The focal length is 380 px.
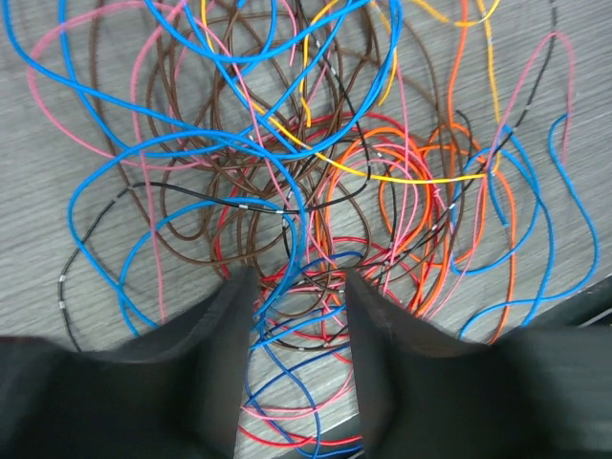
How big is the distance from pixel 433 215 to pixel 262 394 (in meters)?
0.137

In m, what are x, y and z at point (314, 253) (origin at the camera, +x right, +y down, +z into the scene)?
(0.004, 0.011, 0.194)

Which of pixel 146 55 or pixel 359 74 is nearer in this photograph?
pixel 146 55

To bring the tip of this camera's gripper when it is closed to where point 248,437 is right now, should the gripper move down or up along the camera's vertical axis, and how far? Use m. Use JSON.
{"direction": "down", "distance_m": 0.096}

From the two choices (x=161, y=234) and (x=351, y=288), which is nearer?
(x=351, y=288)

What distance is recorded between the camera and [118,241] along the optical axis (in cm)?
16.7

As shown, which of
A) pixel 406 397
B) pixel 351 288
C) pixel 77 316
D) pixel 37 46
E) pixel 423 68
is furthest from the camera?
pixel 423 68

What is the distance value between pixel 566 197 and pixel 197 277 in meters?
0.234

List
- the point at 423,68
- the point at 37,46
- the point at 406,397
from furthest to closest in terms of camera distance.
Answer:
the point at 423,68 → the point at 37,46 → the point at 406,397

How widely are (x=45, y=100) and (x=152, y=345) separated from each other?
0.133 meters

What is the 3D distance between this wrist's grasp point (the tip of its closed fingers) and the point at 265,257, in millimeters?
42

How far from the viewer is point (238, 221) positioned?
17.7cm

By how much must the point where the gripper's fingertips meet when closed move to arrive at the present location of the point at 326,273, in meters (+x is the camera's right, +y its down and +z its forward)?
(0.013, 0.003, 0.042)

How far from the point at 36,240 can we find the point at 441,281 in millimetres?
200

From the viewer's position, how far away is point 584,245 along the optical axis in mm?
255

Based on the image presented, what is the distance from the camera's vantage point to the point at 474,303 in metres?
0.236

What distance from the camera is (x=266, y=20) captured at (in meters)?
0.167

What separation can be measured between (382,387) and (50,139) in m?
0.160

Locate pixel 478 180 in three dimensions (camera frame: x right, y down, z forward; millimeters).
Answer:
(100, -30, 219)

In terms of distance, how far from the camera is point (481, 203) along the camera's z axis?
8.74 inches

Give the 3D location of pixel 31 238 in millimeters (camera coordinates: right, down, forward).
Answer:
(-117, 3, 157)

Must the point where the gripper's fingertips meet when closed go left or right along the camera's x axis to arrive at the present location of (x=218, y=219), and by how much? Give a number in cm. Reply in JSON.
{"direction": "left", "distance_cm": 3.8}

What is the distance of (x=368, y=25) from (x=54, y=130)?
0.149 meters

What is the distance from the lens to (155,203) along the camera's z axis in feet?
0.554

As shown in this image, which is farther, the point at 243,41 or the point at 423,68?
the point at 423,68

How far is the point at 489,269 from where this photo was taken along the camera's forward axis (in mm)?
234

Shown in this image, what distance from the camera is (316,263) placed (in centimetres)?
18.9
